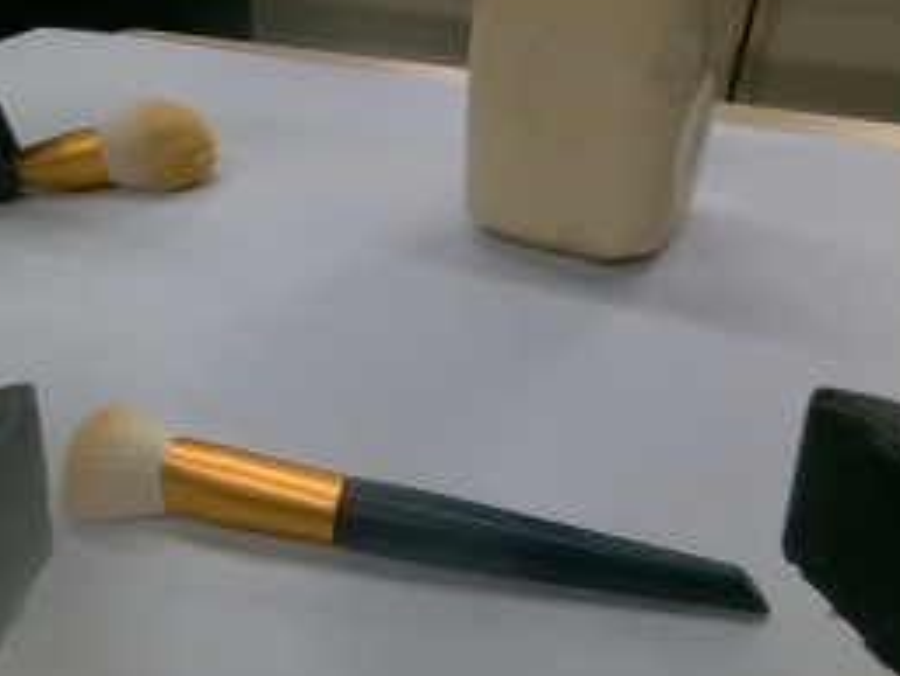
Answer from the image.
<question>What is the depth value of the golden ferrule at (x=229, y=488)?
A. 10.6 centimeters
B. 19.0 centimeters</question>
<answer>B</answer>
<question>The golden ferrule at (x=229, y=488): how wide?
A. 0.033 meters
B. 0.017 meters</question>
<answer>B</answer>
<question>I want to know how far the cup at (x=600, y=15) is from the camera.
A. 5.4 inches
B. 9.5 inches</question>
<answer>B</answer>
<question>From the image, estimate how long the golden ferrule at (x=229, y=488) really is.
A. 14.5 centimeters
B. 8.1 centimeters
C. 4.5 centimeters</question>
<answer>C</answer>
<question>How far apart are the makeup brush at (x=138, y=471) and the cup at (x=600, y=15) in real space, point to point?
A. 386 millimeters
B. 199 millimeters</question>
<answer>B</answer>
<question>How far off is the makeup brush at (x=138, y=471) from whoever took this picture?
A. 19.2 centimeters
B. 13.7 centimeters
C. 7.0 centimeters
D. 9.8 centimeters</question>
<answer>A</answer>
